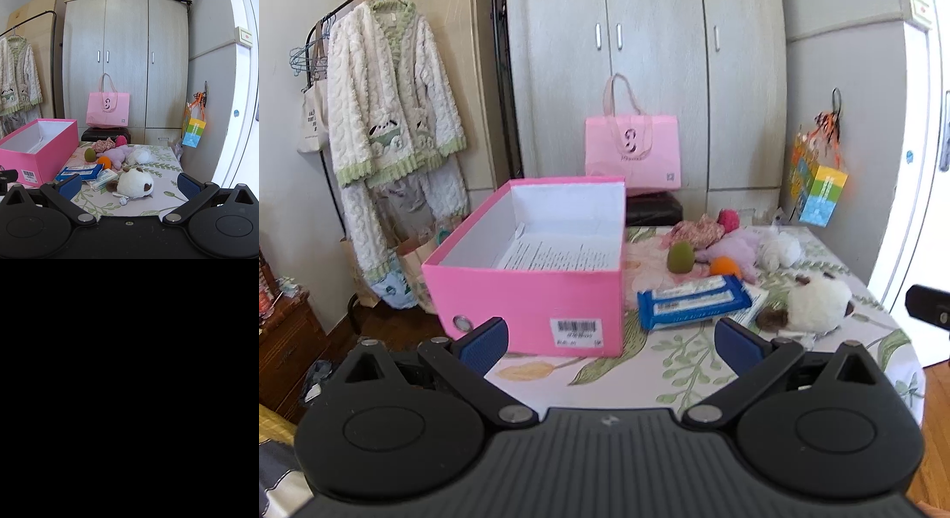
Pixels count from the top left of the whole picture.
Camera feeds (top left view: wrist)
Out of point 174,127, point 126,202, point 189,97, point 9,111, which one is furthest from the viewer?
point 174,127

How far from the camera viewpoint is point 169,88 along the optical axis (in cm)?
117.3

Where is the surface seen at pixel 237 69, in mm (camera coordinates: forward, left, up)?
(508, -494, 290)

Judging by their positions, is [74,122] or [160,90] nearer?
[74,122]

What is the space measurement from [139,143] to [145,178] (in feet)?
3.34

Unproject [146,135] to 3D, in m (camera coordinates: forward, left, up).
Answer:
(1.307, -0.152, -0.055)

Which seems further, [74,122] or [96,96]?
[96,96]

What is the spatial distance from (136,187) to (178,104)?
1.06 meters

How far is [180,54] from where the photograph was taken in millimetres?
1076

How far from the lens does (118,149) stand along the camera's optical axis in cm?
49.6

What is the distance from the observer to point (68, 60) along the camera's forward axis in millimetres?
1057

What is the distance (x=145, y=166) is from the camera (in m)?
0.47

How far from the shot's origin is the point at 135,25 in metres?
0.99

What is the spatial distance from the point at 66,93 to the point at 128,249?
127.9 cm

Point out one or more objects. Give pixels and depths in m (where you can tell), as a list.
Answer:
- white puff [139, 156]: 0.454 m
- open pink box [35, 153]
- white pack [102, 179]: 0.362 m
- pink pompom [120, 140]: 0.543 m
- blue wipes pack [80, 172]
- white-and-brown plush [133, 185]: 0.308 m

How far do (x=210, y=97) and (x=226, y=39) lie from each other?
1.244 ft

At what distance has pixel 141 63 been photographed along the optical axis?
1.10 metres

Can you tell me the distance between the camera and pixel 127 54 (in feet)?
3.52
